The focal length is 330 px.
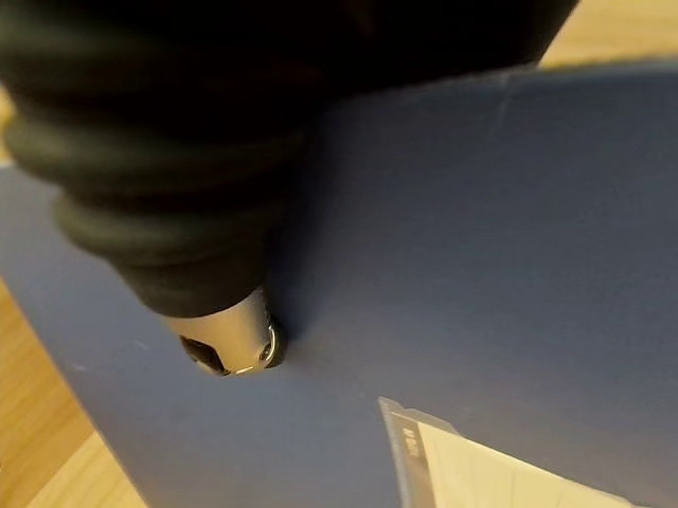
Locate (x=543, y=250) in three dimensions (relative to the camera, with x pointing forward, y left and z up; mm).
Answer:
(80, -53, 5)

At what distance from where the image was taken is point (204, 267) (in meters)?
0.08

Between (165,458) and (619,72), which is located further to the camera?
(165,458)

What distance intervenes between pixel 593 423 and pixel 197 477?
209mm

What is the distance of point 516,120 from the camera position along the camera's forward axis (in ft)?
0.24

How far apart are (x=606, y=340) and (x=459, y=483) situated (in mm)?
72

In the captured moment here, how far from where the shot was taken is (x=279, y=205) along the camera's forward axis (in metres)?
0.09

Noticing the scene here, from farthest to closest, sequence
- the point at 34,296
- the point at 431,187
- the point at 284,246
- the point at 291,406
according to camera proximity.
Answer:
the point at 34,296
the point at 291,406
the point at 284,246
the point at 431,187

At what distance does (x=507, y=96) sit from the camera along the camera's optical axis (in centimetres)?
7.0

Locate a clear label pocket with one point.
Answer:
(477, 466)

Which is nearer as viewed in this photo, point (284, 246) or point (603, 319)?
point (603, 319)

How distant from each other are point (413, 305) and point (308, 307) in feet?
0.12

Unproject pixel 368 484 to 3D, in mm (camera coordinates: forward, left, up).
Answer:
(140, -19, -89)

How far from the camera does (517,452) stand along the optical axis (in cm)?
10.6

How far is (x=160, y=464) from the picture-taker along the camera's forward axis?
0.22m

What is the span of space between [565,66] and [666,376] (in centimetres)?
7.6

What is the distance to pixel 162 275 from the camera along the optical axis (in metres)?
0.08

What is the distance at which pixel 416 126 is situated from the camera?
3.15 inches
